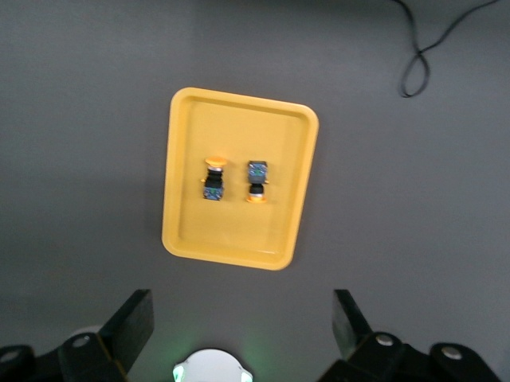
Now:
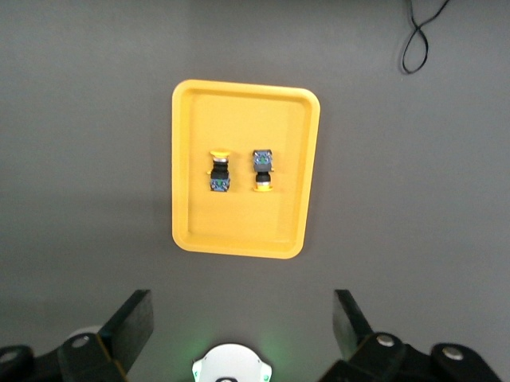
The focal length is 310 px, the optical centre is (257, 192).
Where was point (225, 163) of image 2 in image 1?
[220, 172]
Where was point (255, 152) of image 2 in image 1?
[250, 163]
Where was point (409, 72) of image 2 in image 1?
[408, 95]
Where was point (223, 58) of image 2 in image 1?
[225, 67]
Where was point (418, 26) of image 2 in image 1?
[420, 51]
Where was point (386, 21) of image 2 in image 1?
[389, 44]
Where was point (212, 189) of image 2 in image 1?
[205, 196]
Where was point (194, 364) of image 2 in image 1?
[175, 367]
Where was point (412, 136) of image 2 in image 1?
[406, 158]
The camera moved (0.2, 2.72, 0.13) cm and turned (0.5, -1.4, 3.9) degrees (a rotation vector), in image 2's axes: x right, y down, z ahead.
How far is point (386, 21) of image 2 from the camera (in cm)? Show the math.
In image 1: (389, 44)
Lens distortion: small
Without the rotation = (389, 44) rotated by (-0.5, 1.4, -3.9) degrees = (387, 37)
Shift in y = 37 - 21 = 16 px
Pixels from centre = 37 - 192 = -155 px
Depth = (focal length * move down - pixels from centre * move ahead) / shift = (310 * 2.72 - (-155) * 0.13) / 16 = (843.2 - (-20.15)) / 16 = 863.35 / 16 = 54.0 cm
